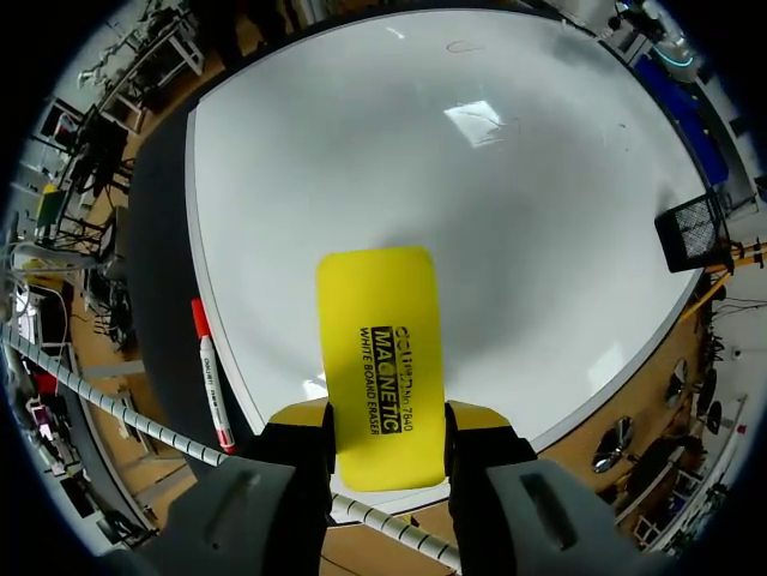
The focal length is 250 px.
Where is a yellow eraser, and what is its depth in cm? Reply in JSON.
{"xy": [376, 294], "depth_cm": 9.9}
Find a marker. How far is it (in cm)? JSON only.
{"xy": [200, 323], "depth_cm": 18.7}
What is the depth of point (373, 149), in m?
0.191
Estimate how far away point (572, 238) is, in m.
0.174
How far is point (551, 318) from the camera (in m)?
0.171
